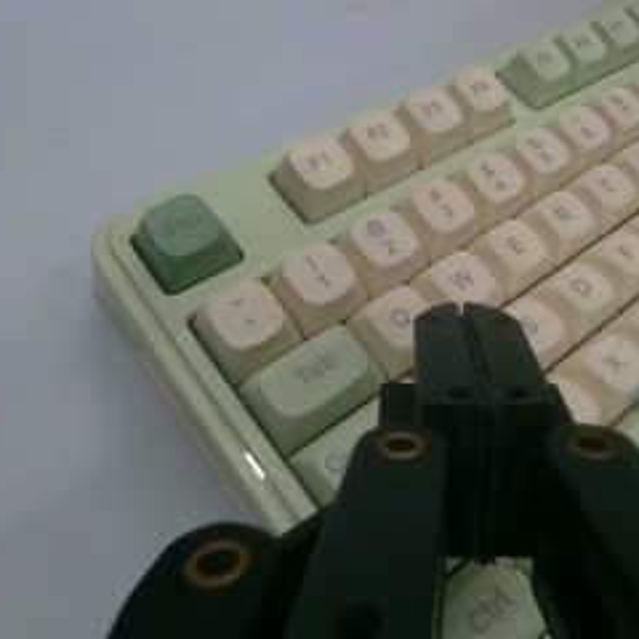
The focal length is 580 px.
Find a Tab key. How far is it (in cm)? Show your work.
Pixel: (312, 374)
Edges: (262, 422), (364, 350)
Apparent size = √((364 − 262)² + (422 − 350)²) = 125 px
True size ≈ 2.6 cm
Depth = focal length × true size ÷ apparent size = 580 × 2.6 ÷ 125 = 12.1 cm
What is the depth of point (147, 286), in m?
0.13
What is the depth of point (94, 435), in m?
0.14
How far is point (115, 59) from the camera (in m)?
0.22
